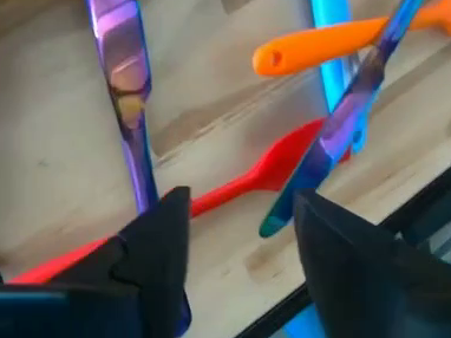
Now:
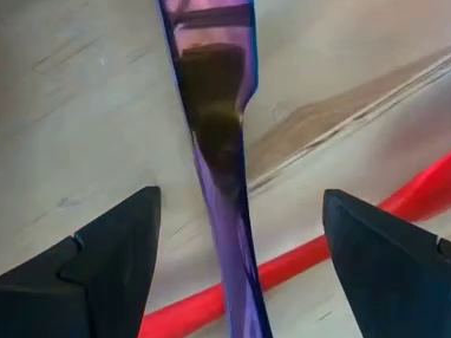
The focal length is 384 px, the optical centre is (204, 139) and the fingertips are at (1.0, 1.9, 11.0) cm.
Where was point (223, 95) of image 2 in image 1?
[134, 96]
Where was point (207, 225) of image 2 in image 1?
[129, 181]
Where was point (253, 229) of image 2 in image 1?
[157, 185]
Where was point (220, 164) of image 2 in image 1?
[132, 139]
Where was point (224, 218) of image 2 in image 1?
[140, 173]
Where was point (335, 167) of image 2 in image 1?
[213, 150]
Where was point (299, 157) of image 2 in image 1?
[189, 144]
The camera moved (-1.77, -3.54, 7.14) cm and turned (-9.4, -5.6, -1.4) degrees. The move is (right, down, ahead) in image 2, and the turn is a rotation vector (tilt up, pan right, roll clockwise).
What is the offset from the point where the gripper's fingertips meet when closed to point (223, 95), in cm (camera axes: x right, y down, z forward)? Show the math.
In image 1: (134, 96)
Lens distortion: small
Without the rotation = (134, 96) rotated by (9.4, 5.6, 1.4) degrees = (173, 30)
Disparity in y = 30 - 95 = -65 px
Pixels from centre = 30 - 139 = -109 px
Depth = (focal length * move down - pixels from centre * move ahead) / disparity = (384 * (-3.54) - (-109) * 7.14) / (-65) = (-1359.36 - (-778.26)) / (-65) = -581.1 / (-65) = 8.9 cm
Right of the camera = (x - centre x) * depth / focal length = (223 - 204) * 8.9 / 384 = 0.4 cm
Down from the camera = (y - centre y) * depth / focal length = (95 - 139) * 8.9 / 384 = -1.0 cm
From the fingertips = (right, down, depth) - fingertips = (0.4, -1.0, 8.9) - (1.0, 1.9, 11.0) = (-0.6, -2.9, -2.1) cm
If I closed now, would that point be between the fingertips? no
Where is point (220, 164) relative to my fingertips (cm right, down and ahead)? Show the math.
In image 1: (132, 139)
Lens distortion: small
Without the rotation = (132, 139) rotated by (9.4, 5.6, 1.4) degrees = (170, 75)
Disparity in y = 75 - 164 = -89 px
Pixels from centre = 75 - 139 = -64 px
Depth = (focal length * move down - pixels from centre * move ahead) / disparity = (384 * (-3.54) - (-64) * 7.14) / (-89) = (-1359.36 - (-456.96)) / (-89) = -902.4 / (-89) = 10.1 cm
Right of the camera = (x - centre x) * depth / focal length = (220 - 204) * 10.1 / 384 = 0.4 cm
Down from the camera = (y - centre y) * depth / focal length = (164 - 139) * 10.1 / 384 = 0.7 cm
From the fingertips = (right, down, depth) - fingertips = (0.4, 0.7, 10.1) - (1.0, 1.9, 11.0) = (-0.6, -1.2, -0.9) cm
If I closed now, would that point be between the fingertips? maybe
